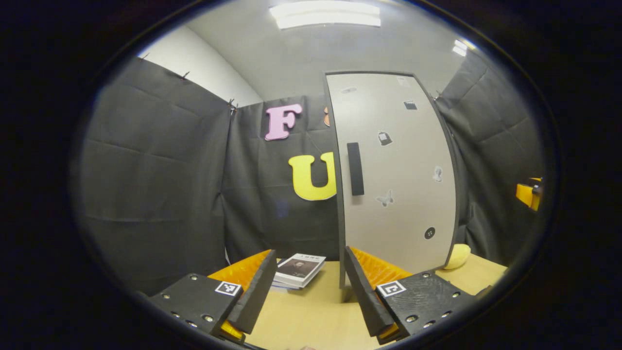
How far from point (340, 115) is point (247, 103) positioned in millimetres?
2241

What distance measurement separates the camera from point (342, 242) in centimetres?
39.6

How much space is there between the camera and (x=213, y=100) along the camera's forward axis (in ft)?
3.22

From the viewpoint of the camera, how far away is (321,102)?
1127 mm

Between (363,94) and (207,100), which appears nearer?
(363,94)

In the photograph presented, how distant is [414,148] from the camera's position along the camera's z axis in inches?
14.56

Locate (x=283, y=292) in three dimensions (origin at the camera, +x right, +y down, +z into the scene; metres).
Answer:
(-0.116, 0.582, 0.495)

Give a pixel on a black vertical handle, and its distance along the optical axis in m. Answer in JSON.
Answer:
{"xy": [354, 168], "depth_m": 0.371}

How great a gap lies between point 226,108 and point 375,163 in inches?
54.61

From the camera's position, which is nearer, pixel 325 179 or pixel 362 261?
pixel 362 261

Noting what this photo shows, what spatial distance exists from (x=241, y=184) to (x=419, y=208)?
1060 millimetres

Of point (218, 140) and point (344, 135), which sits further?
point (218, 140)

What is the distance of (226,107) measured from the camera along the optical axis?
1.15 metres

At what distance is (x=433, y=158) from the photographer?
0.35 m

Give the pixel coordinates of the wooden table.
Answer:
(311, 316)

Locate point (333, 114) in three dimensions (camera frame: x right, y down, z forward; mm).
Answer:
(74, -222, 453)

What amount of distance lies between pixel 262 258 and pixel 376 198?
0.35 metres

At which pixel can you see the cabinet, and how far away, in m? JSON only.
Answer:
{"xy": [396, 170], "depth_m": 0.377}

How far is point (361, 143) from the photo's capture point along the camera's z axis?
0.41 metres

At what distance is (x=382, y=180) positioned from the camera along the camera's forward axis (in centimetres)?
38.5
